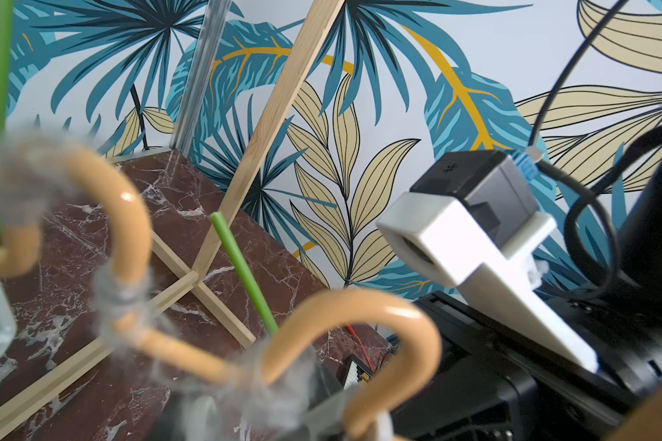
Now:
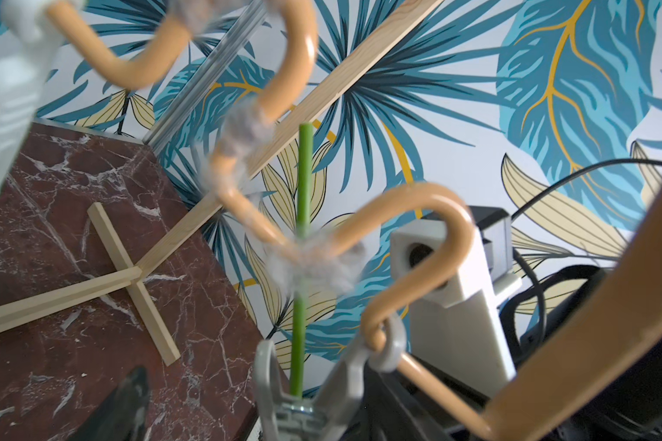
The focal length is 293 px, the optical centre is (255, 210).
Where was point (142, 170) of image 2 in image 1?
[177, 176]
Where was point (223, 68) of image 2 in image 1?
[217, 43]
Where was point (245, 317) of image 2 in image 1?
[313, 281]
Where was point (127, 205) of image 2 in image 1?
[172, 215]
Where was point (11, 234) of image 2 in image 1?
[81, 278]
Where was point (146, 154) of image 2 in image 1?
[177, 159]
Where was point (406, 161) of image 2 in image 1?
[444, 61]
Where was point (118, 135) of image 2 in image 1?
[146, 151]
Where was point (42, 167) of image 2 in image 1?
[89, 209]
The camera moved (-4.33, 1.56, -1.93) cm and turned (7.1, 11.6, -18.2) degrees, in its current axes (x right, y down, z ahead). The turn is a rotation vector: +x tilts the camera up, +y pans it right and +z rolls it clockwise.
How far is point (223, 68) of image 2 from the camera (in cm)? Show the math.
In image 1: (217, 43)
Lens distortion: small, but non-square pixels can throw off triangulation
Depth by eye ≈ 72.6 cm
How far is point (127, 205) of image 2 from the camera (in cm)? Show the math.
In image 1: (172, 215)
Lens distortion: small
Corrected for the turn = (172, 215) rotated by (-7.1, -11.6, 18.2) degrees = (100, 214)
Shift in x = 100 − 127 = -27 px
Pixels from centre = 100 − 255 = -155 px
Depth = (focal length × move right − pixels from centre × move ahead) / shift = (293 × (-4.33) − (-155) × (-1.93)) / (-27) = (-1268.69 − 299.15) / (-27) = -1567.84 / (-27) = 58.1 cm
